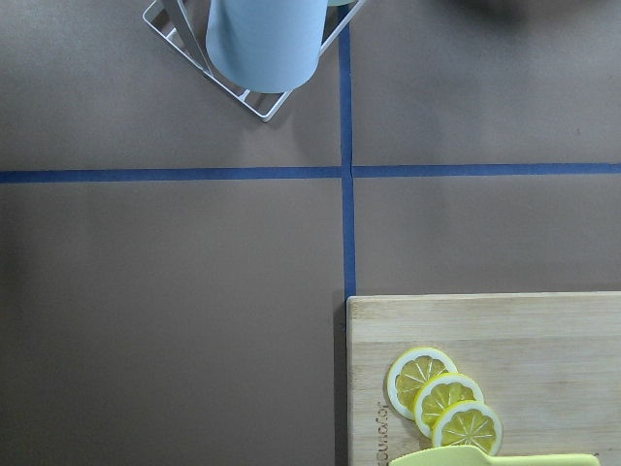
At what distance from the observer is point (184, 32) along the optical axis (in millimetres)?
310

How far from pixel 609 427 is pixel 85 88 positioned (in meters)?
0.522

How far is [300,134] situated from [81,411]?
29.2cm

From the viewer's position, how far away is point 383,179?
38.7 cm

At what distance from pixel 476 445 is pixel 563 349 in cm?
10.7

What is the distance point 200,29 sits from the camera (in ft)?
1.260

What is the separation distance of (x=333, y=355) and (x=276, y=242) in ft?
0.351

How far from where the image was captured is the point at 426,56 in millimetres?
392

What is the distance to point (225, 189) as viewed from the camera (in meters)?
0.381

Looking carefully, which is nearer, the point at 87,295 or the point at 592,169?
the point at 87,295

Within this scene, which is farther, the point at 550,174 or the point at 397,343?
the point at 550,174

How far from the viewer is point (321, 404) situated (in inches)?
14.89

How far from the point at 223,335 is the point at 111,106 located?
0.214 m

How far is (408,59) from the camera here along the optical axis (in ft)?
1.284

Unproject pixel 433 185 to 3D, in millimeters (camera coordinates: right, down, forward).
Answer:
(105, -43, 389)

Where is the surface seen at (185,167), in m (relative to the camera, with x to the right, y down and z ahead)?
(-0.105, -0.057, 0.380)

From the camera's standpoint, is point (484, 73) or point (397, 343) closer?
point (397, 343)

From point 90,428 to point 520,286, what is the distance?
379mm

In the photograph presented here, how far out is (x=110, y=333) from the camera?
37.2 cm

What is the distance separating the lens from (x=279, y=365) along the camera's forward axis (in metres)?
0.378

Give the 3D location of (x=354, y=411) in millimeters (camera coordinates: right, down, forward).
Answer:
(36, 143, 368)
